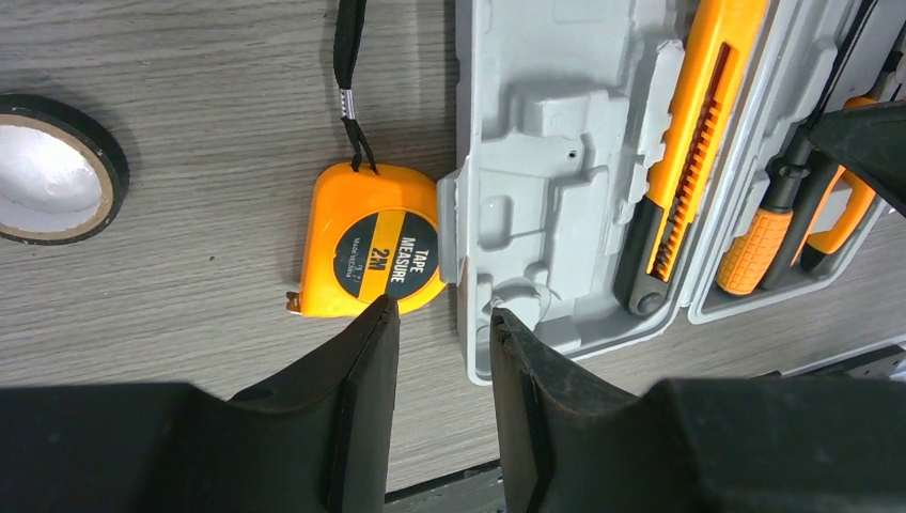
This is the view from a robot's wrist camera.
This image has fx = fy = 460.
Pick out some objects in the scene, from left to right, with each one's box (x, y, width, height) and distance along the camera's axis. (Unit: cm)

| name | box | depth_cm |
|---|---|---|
| black electrical tape roll | [0, 94, 129, 151] | 13.1 |
| orange tape measure | [287, 164, 159, 152] | 16.7 |
| gray plastic tool case | [438, 0, 468, 384] | 16.8 |
| orange utility knife | [614, 0, 154, 316] | 16.6 |

